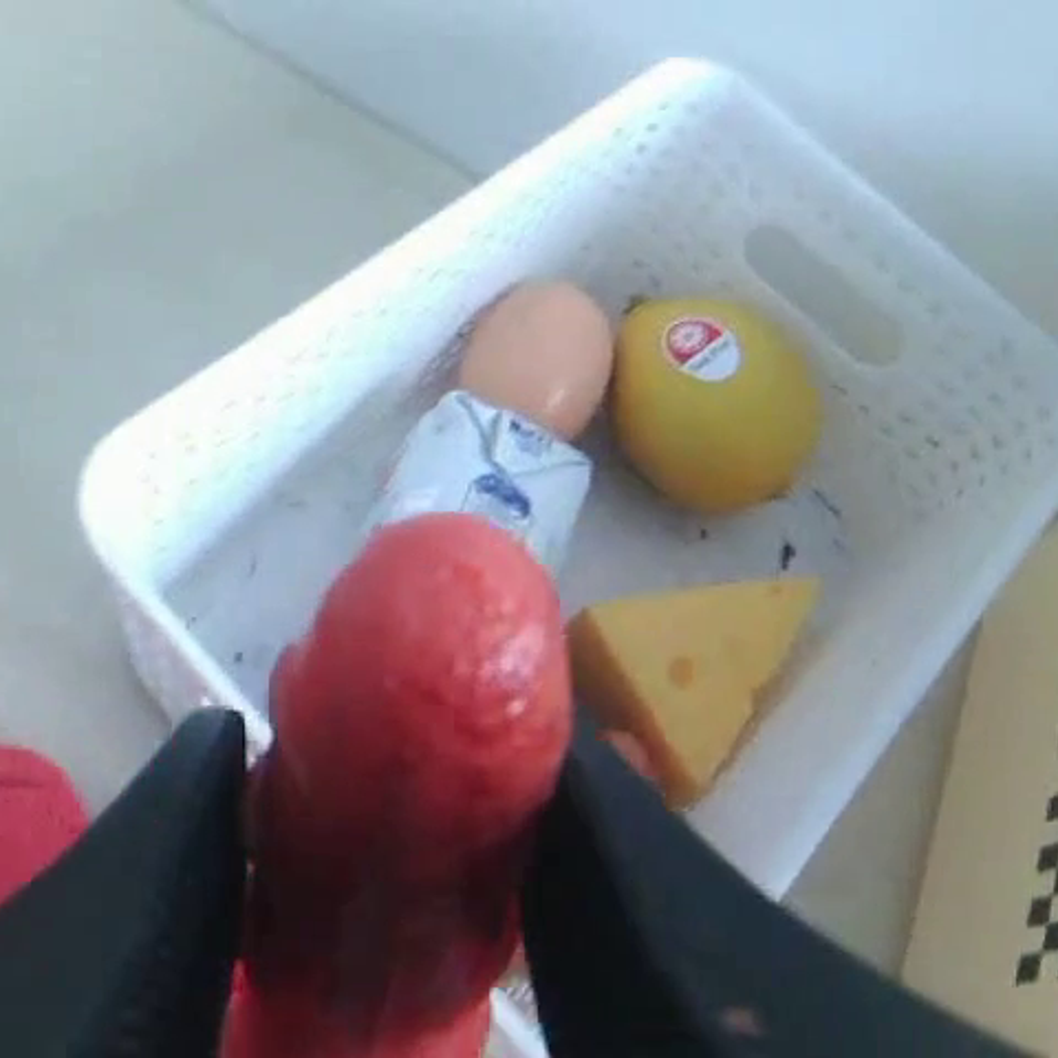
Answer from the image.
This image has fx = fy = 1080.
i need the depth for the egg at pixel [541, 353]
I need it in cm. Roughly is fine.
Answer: 30 cm
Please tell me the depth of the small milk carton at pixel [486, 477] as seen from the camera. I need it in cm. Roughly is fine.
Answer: 26 cm
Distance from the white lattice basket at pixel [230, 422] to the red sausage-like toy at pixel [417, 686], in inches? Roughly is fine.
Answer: 6 in
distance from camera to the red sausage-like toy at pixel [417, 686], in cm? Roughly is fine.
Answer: 8 cm
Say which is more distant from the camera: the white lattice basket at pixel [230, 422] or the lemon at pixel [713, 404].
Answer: the lemon
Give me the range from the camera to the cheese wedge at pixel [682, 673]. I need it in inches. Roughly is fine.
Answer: 11 in
